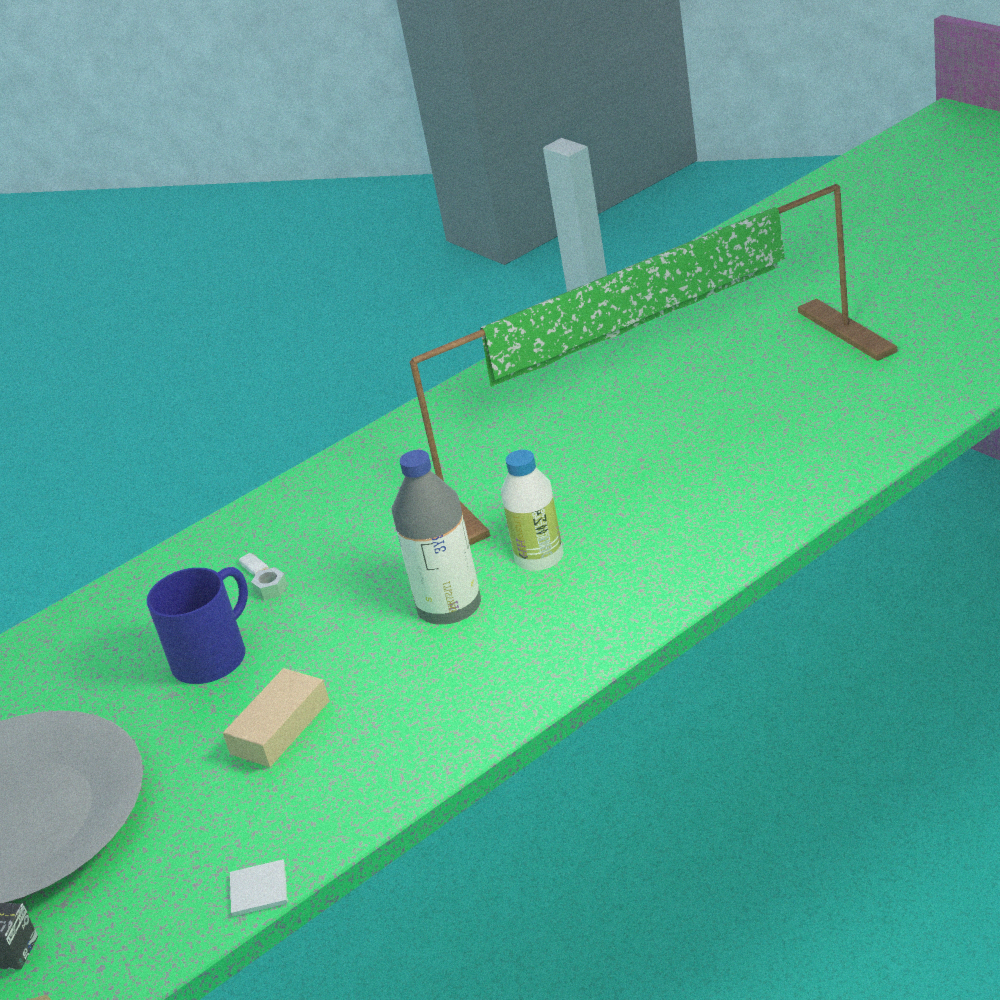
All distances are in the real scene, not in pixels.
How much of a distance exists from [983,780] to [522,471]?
3.073 ft

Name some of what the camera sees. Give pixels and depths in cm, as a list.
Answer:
- box [276, 717]: 169.6 cm
- bottle [530, 513]: 182.4 cm

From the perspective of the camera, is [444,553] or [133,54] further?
[133,54]

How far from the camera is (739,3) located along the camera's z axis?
12.620 feet

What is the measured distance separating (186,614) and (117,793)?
7.59 inches

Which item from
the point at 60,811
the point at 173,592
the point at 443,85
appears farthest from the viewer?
the point at 443,85

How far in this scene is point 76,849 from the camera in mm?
1621

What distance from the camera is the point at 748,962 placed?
2185mm

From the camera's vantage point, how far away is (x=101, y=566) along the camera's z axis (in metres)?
3.145

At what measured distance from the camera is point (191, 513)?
3.237 m

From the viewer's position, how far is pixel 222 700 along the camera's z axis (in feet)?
5.836

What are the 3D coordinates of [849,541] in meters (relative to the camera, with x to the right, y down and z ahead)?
(0.567, 0.067, 2.838)

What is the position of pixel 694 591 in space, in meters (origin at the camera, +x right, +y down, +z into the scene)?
(0.199, 0.094, 1.793)

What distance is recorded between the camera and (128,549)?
3175 mm

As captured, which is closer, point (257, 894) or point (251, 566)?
point (257, 894)

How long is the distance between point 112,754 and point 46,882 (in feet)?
0.559

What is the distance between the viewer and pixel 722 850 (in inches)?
92.26

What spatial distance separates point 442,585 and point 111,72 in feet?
9.701
